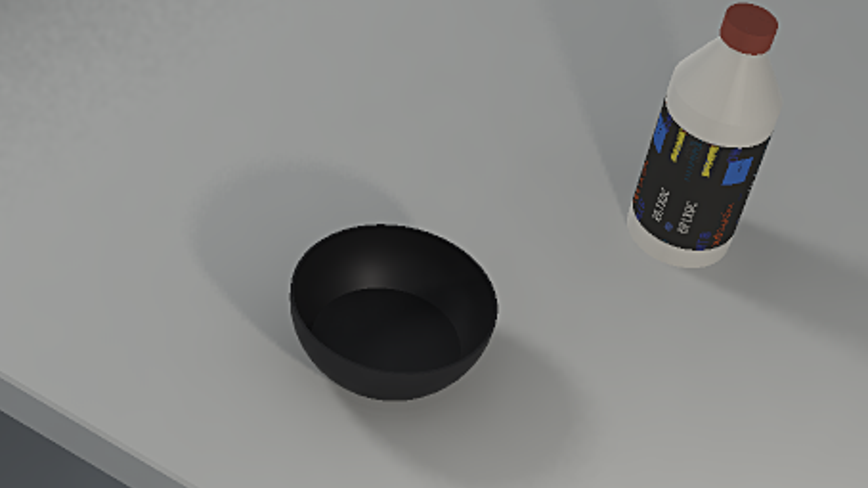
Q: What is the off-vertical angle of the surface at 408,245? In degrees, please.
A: 11°
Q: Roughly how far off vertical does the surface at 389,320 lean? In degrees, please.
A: 90°
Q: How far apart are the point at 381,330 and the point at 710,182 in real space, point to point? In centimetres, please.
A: 20.7 centimetres
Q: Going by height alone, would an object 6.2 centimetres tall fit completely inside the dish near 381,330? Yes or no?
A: No
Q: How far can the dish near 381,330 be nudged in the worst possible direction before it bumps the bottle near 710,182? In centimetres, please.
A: 12.9 centimetres
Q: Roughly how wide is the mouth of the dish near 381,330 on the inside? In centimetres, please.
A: 10.6 centimetres
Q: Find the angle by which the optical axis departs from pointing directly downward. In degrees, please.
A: 47°
